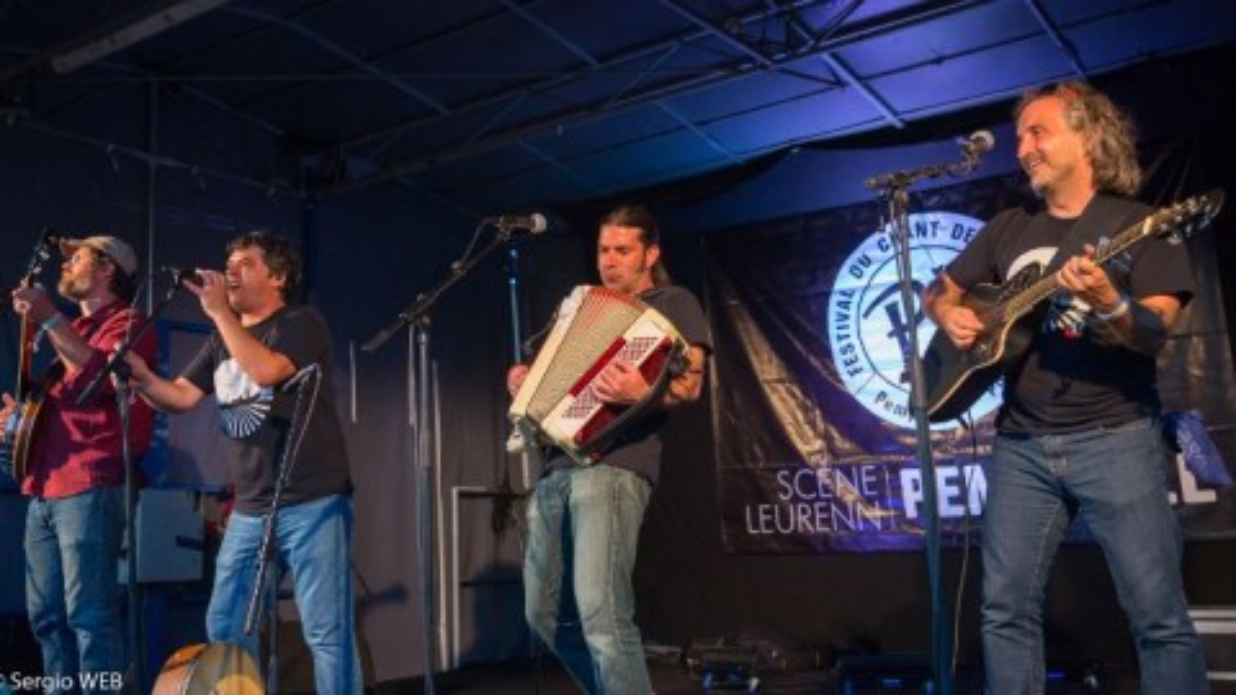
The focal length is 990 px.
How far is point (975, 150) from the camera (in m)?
3.068
